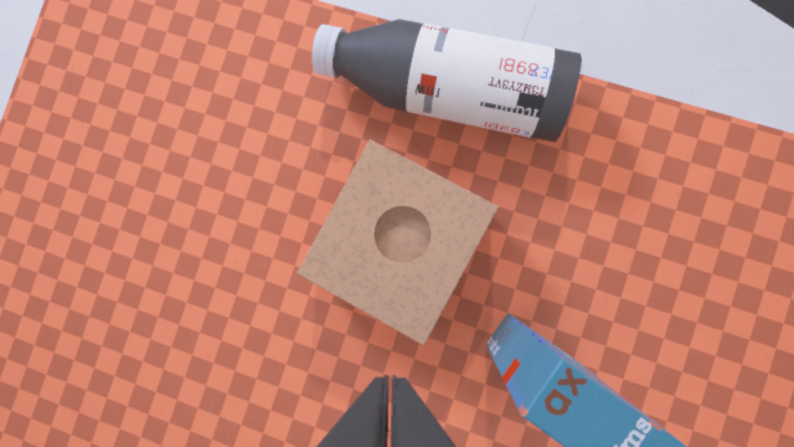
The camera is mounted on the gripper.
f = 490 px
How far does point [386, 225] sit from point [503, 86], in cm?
10.2
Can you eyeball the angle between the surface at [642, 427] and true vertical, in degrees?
89
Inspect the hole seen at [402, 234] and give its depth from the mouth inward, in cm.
0.8
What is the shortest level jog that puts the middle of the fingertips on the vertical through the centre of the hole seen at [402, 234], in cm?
5.0
